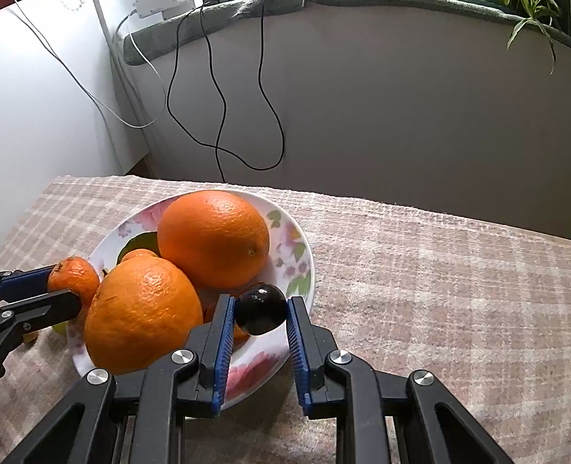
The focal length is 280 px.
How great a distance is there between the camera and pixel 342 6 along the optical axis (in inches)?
12.57

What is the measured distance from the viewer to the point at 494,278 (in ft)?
0.55

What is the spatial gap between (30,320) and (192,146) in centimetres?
57.6

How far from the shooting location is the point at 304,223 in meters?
0.23

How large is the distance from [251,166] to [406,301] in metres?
0.49

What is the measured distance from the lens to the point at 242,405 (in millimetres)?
136

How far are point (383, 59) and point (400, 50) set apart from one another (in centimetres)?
3.4

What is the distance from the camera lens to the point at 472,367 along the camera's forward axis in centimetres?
13.0

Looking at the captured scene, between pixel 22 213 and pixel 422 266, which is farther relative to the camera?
pixel 22 213

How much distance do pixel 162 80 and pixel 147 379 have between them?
603 millimetres

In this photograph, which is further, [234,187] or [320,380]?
[234,187]

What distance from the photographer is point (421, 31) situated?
30.7 cm

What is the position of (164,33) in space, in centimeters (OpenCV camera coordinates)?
(-22.8, -39.7, 40.7)

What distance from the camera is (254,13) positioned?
0.35m

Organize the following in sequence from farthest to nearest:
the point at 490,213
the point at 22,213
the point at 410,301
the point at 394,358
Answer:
1. the point at 490,213
2. the point at 22,213
3. the point at 410,301
4. the point at 394,358

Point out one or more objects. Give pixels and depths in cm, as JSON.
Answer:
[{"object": "small dark round fruit", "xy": [261, 308], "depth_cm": 11.0}]

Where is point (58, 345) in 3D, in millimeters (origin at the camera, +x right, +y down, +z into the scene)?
(-191, 99, 164)

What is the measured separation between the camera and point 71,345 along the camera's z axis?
0.431 ft
